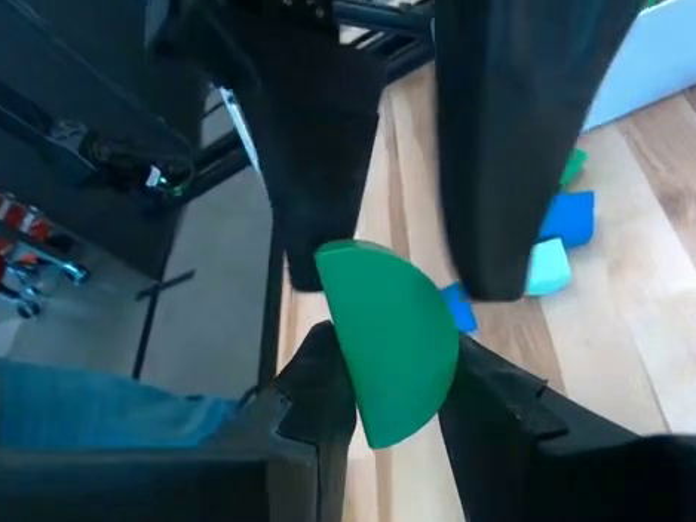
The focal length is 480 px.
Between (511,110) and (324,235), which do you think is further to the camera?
(324,235)

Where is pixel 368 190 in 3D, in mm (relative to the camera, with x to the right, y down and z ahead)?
(20, -70, 479)

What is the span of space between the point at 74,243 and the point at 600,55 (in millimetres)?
3373

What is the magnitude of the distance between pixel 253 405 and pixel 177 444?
94.3cm

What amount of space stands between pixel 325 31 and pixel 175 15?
42 mm

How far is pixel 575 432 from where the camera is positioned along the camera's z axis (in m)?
0.06

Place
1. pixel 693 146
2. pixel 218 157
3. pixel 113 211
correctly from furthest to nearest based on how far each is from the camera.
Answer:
1. pixel 113 211
2. pixel 218 157
3. pixel 693 146

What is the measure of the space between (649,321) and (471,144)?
26.1cm

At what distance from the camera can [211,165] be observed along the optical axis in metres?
0.69

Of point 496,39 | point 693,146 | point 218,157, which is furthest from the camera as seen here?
point 218,157

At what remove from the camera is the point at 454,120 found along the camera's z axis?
2.93 inches

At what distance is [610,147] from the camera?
0.35m

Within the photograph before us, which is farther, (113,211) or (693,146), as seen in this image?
(113,211)

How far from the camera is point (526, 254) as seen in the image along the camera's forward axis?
8.3 cm

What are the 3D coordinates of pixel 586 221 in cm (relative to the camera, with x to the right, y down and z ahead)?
(15.4, -2.5, 31.1)

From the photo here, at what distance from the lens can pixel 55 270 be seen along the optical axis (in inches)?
117.34

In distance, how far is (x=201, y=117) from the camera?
2.94 metres

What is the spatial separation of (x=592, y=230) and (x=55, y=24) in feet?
8.07

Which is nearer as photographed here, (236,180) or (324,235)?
(324,235)

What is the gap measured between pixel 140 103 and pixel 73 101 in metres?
0.41

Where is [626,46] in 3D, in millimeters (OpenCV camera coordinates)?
(184, -142, 317)

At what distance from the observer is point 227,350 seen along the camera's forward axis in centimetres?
178.0

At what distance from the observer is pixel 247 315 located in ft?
5.99
